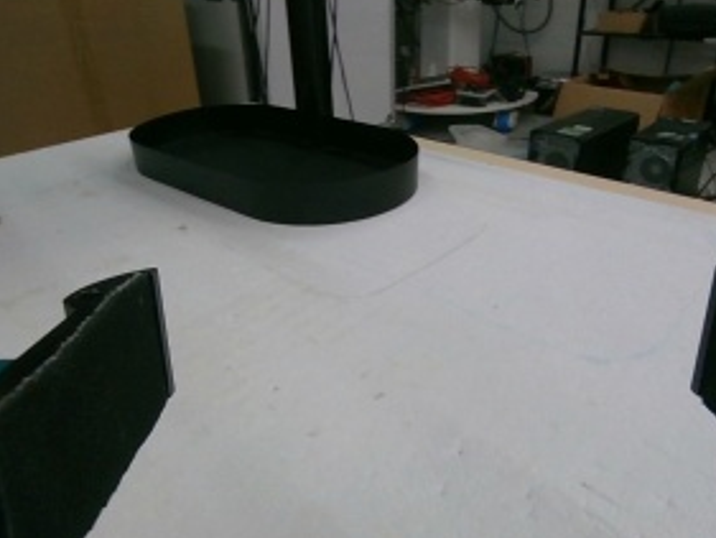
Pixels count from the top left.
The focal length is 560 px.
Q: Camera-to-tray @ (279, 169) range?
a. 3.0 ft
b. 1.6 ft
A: b
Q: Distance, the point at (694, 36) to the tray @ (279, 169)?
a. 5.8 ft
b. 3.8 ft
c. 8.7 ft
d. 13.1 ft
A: c
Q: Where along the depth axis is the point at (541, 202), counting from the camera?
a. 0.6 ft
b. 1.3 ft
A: b
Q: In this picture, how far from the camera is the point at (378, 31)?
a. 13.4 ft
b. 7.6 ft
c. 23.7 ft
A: b
